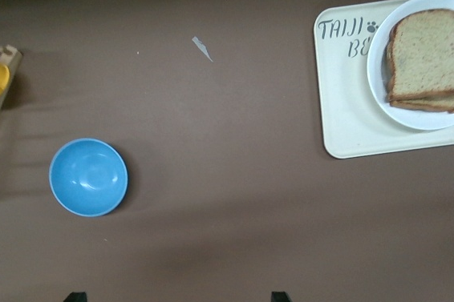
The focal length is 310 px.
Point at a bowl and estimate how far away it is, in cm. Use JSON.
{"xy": [87, 170], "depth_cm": 56.4}
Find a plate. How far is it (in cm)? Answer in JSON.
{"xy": [417, 119], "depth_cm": 55.4}
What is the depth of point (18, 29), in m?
0.555
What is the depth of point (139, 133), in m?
0.568
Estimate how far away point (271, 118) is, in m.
0.563
